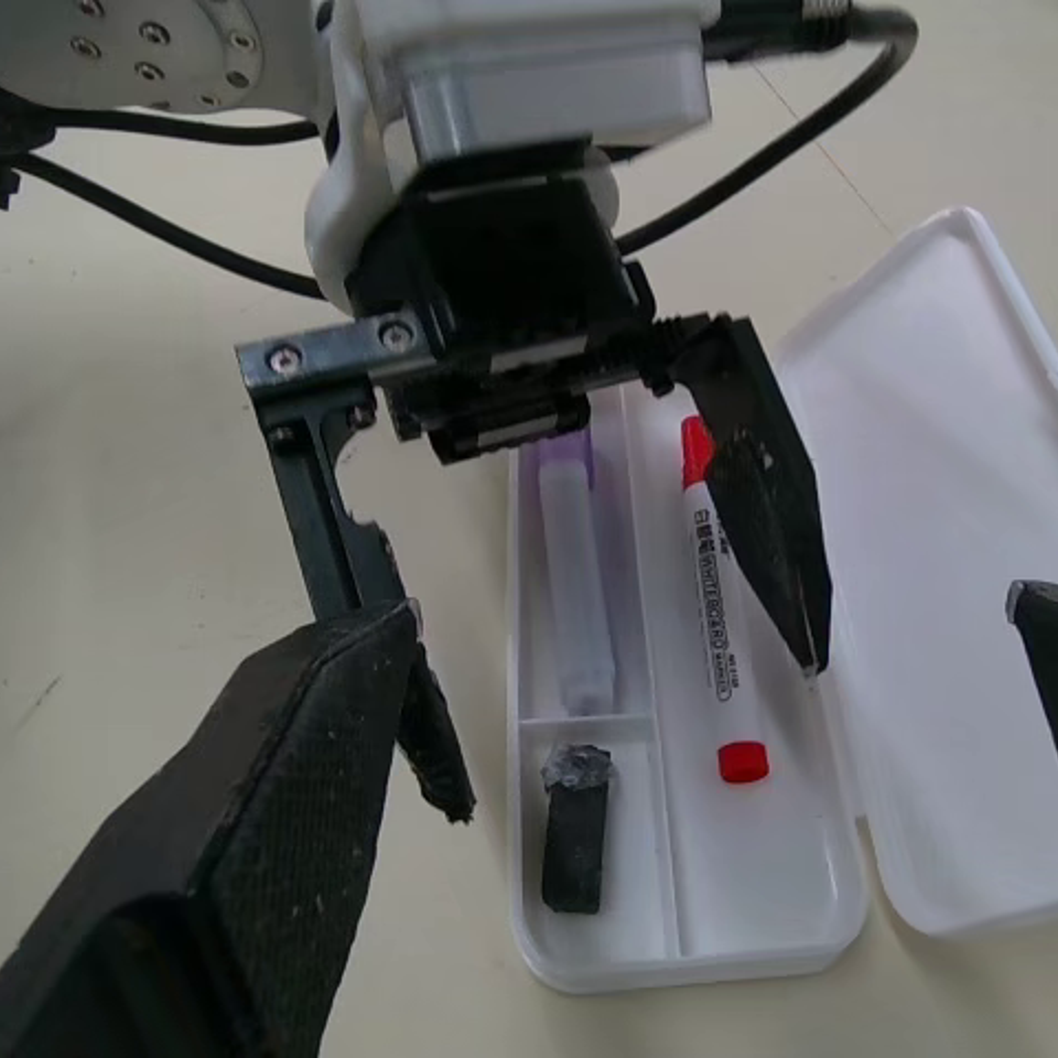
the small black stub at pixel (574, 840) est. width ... 1.5 cm
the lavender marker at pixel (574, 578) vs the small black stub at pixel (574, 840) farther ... the lavender marker
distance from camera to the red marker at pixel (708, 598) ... 26.7 cm
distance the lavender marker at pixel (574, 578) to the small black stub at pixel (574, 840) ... 7.5 cm
